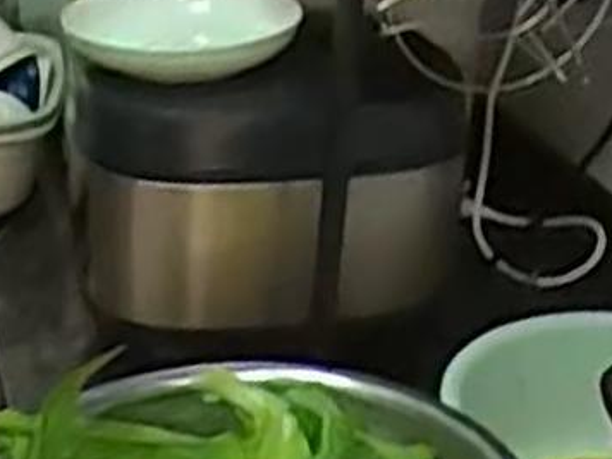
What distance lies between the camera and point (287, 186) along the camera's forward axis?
866 mm

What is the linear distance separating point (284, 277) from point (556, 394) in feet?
0.662

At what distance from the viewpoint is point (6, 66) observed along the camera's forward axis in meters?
1.121

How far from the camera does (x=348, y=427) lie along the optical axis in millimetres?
798

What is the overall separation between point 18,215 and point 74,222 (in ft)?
0.232

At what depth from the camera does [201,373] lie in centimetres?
82.9

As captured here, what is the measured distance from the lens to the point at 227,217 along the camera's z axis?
2.958ft

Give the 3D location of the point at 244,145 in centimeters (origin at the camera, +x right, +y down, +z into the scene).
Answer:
(-3.8, -5.3, 84.2)

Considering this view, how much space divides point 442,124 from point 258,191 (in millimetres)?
132

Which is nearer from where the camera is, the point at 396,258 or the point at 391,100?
the point at 391,100

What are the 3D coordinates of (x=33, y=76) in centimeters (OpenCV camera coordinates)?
(-22.8, -12.8, 111.7)

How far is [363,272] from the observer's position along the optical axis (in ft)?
3.049

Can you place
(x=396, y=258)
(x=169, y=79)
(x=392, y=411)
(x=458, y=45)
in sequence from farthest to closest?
(x=458, y=45) > (x=396, y=258) > (x=169, y=79) > (x=392, y=411)

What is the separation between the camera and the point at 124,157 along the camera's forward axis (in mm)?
873

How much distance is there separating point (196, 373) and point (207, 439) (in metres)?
0.045

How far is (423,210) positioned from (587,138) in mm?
301

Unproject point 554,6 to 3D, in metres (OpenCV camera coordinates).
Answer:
(0.153, -0.138, 0.851)

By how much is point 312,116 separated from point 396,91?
53 mm

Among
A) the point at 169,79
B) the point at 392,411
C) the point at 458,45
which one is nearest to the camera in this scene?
the point at 392,411

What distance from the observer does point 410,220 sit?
38.17 inches

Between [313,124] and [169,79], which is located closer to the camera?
[313,124]

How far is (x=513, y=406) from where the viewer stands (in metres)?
0.904
